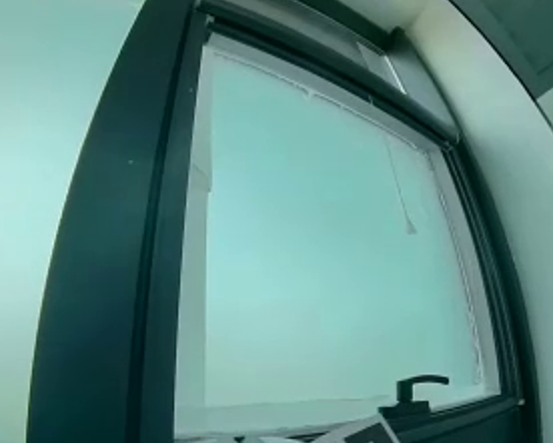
the spot at column 293, row 273 camera distance (inches): 19
estimated depth of the spot at column 425, row 411 (inches): 17
viewer distance to the spot at column 85, row 311 (inches): 8
the spot at column 289, row 47 depth (inches): 26
camera depth of the spot at column 377, row 285 (inches): 22
3D dist the spot at column 293, row 273 to the spot at column 85, row 311 (inches): 13
the spot at column 371, row 401 distance from lens (inches): 17
